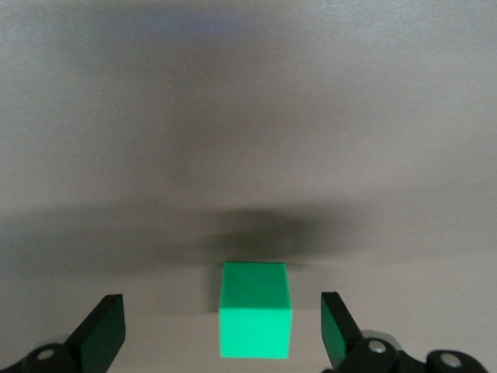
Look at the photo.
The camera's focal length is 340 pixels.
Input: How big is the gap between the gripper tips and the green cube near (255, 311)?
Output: 1.7 cm
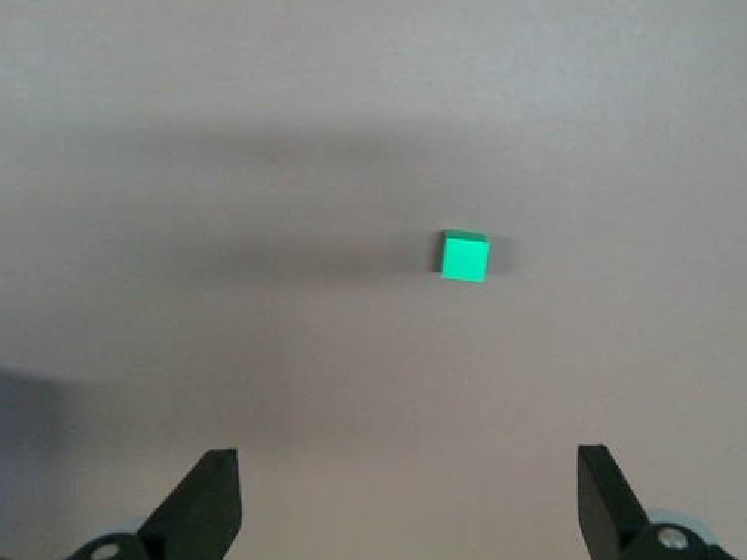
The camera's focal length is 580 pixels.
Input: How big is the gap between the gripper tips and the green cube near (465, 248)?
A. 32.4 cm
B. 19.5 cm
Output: A
